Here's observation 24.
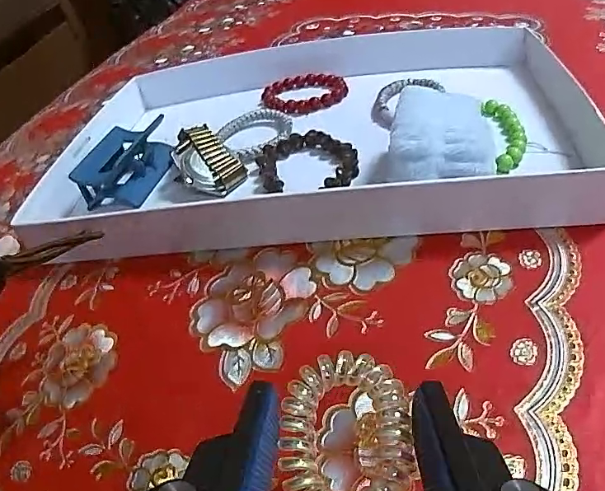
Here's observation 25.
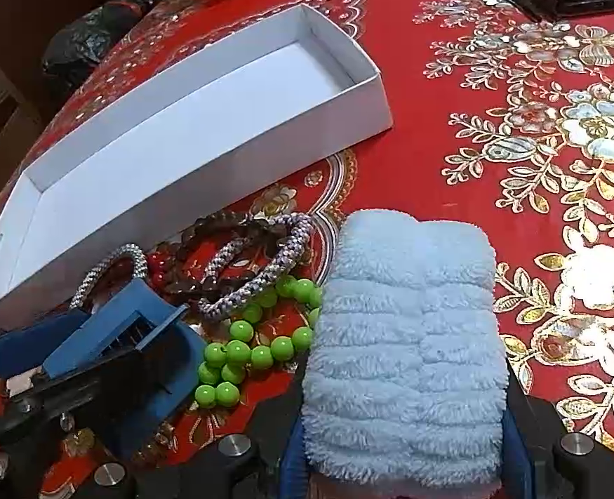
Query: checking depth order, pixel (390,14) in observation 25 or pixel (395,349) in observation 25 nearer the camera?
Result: pixel (395,349) in observation 25
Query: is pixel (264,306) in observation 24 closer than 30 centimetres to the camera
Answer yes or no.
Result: yes
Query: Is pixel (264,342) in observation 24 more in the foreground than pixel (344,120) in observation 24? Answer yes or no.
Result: yes
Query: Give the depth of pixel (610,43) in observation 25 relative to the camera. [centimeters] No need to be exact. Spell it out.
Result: twenty-two centimetres
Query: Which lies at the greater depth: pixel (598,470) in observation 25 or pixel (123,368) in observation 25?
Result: pixel (123,368) in observation 25
